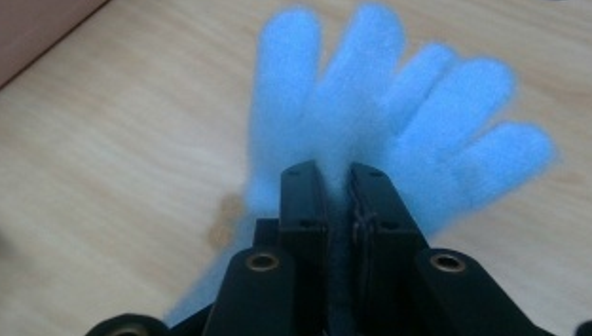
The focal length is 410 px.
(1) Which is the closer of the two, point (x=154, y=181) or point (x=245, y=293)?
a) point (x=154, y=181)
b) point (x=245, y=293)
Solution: b) point (x=245, y=293)
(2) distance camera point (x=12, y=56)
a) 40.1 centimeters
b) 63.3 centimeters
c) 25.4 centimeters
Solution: c) 25.4 centimeters
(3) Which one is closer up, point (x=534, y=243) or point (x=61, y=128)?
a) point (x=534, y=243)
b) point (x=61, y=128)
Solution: a) point (x=534, y=243)
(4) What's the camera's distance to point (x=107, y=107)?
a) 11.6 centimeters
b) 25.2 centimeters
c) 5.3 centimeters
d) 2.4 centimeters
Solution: b) 25.2 centimeters
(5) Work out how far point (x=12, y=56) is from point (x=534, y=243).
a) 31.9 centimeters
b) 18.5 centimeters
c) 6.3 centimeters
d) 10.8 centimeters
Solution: a) 31.9 centimeters
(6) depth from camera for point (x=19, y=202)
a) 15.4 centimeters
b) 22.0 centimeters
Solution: b) 22.0 centimeters
